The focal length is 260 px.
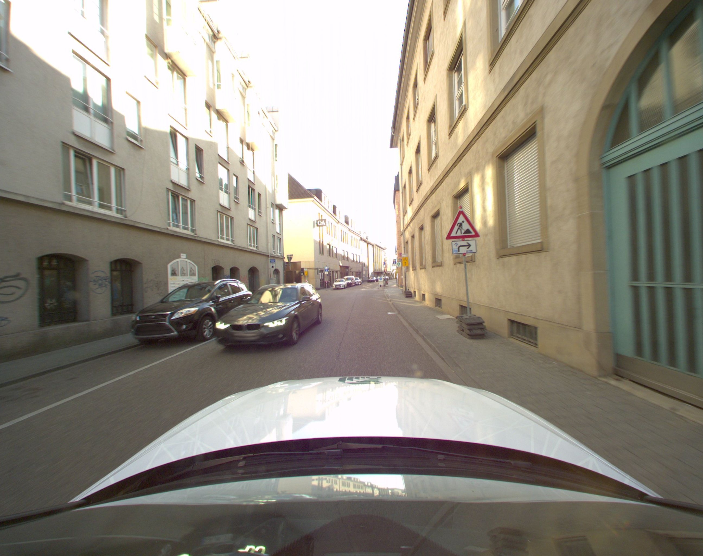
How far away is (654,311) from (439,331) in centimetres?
414

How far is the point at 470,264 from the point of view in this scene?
24.7 ft

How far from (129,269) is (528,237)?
38.5ft

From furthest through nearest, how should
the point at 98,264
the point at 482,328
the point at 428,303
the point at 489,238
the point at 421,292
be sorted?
1. the point at 421,292
2. the point at 428,303
3. the point at 98,264
4. the point at 482,328
5. the point at 489,238

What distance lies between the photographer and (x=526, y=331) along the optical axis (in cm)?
519

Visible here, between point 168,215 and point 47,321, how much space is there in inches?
202

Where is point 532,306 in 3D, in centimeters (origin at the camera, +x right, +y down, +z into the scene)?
(322, 54, 481)

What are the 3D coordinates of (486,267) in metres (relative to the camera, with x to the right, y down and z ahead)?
(3.24, -0.22, 6.53)

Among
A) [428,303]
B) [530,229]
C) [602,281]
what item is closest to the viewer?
[602,281]

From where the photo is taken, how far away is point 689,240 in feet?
8.63

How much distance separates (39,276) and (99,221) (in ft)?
6.72

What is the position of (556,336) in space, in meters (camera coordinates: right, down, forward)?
(3.18, 0.94, 4.18)

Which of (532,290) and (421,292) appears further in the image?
(421,292)

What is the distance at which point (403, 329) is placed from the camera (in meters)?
7.75

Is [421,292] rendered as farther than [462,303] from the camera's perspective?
Yes

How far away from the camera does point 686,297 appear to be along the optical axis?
2.65m

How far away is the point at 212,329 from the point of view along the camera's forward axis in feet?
24.8

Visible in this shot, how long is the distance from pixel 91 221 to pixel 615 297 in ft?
38.2

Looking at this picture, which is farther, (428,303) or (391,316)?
(428,303)

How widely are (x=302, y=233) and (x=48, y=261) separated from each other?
29.5 metres

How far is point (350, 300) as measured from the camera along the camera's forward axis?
17.5m

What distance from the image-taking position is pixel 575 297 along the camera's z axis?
12.5 ft

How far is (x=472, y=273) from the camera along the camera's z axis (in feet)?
24.1
